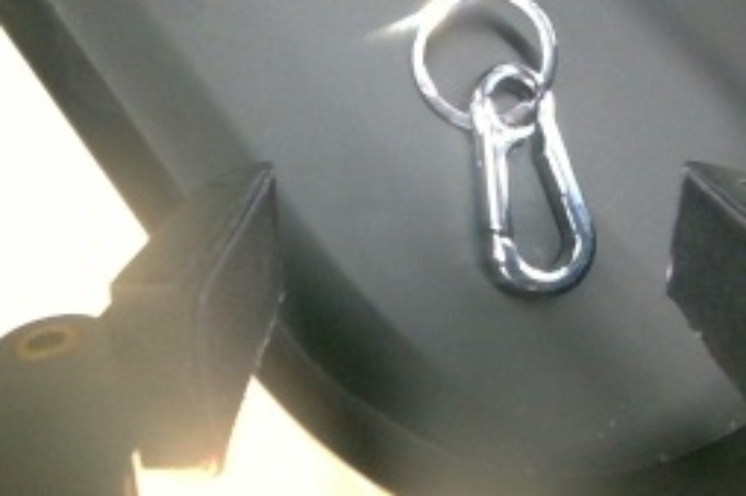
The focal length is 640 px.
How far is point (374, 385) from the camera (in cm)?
13.5
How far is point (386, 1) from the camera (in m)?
0.143
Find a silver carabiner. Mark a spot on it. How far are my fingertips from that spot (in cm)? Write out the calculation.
Where the fingertips would meet: at (469, 206), depth ≈ 11.2 cm
Silver carabiner: at (500, 133), depth ≈ 13.9 cm
Forward = object depth - fingertip depth = 13.9 - 11.2 = 2.7 cm
Right of the fingertips ≈ 0.9 cm
Down from the fingertips ≈ -1.4 cm
Total distance = √(forward² + right² + down²) = √(2.7² + 0.9² + (-1.4)²) = 3.2 cm
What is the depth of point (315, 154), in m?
0.140
